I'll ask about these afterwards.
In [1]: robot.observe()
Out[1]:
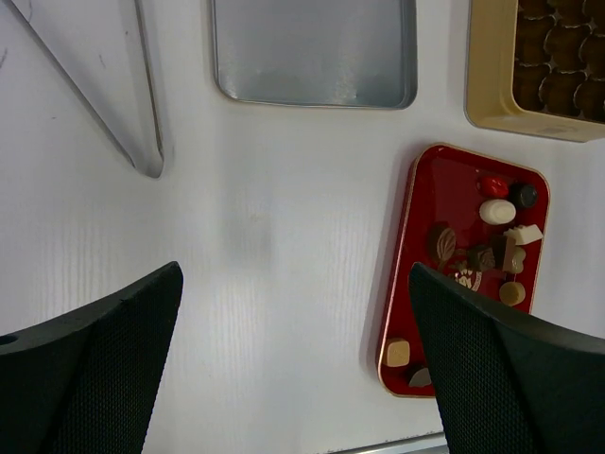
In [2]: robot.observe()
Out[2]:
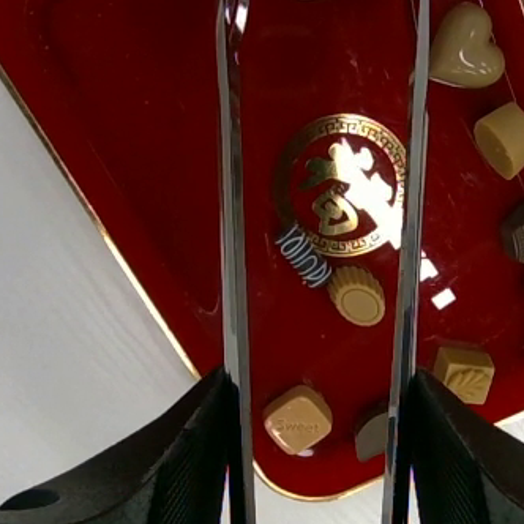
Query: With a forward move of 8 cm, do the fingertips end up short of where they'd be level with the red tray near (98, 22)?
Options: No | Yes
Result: Yes
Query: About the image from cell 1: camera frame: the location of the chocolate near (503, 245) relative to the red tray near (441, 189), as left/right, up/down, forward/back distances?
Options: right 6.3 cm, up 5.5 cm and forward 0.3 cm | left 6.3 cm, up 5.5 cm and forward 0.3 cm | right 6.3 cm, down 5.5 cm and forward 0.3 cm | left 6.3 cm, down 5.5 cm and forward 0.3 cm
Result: right 6.3 cm, down 5.5 cm and forward 0.3 cm
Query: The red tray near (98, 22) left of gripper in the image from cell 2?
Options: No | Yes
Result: Yes
